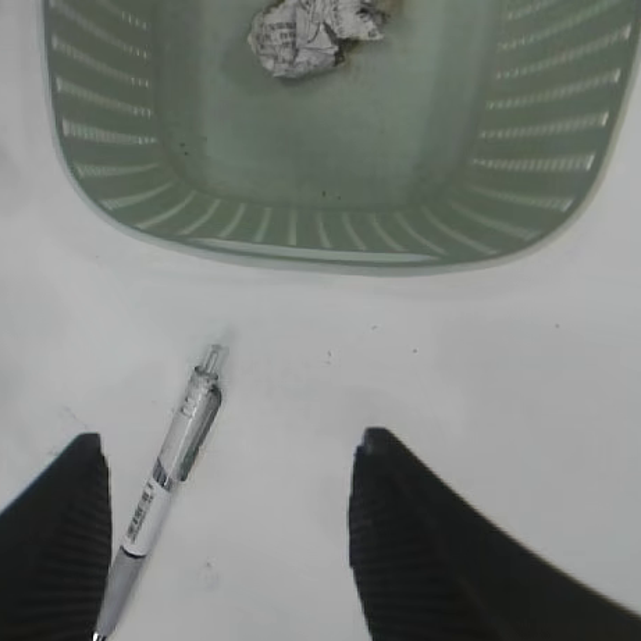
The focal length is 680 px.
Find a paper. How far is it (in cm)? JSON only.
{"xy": [299, 38], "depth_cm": 24.2}
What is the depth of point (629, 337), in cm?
26.9
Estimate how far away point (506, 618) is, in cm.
6.6
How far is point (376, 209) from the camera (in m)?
0.262
